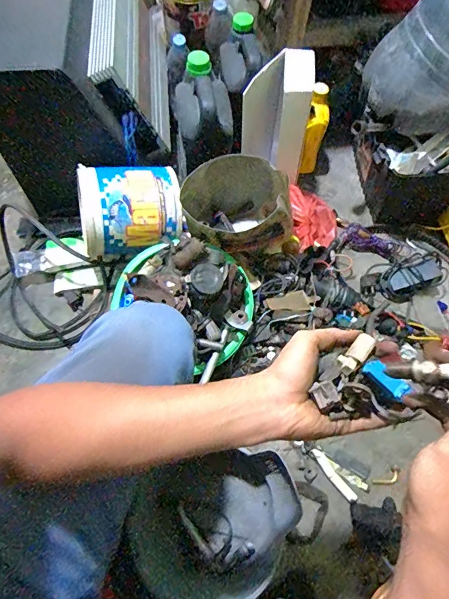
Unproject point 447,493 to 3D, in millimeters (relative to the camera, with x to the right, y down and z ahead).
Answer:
(141, 123, 251)

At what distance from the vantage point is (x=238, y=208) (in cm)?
84.0

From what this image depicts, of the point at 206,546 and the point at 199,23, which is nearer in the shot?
the point at 206,546

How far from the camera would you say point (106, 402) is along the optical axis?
349mm

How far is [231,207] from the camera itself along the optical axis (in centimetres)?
83.8

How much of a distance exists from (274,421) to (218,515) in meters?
0.420

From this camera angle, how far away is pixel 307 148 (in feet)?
3.340

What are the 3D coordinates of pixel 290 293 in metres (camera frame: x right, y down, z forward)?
(0.146, -0.014, 0.878)

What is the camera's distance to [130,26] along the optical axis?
85.2 centimetres

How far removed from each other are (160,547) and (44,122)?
2.611ft

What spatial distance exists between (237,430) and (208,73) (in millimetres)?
742

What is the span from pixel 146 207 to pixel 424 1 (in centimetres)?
65.9

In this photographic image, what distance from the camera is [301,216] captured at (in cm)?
91.5

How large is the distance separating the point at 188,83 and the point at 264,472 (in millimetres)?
775

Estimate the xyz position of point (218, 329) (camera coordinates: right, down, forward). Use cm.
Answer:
(-1.1, 5.7, 75.6)

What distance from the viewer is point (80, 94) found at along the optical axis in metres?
0.771

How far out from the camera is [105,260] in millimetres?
889

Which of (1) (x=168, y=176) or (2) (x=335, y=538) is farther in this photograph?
(1) (x=168, y=176)

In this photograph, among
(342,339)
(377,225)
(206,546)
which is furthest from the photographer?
(377,225)

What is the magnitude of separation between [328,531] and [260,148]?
31.24 inches

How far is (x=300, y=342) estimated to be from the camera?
37.6cm

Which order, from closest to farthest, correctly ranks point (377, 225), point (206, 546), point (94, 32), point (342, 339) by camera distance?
point (342, 339) < point (206, 546) < point (94, 32) < point (377, 225)
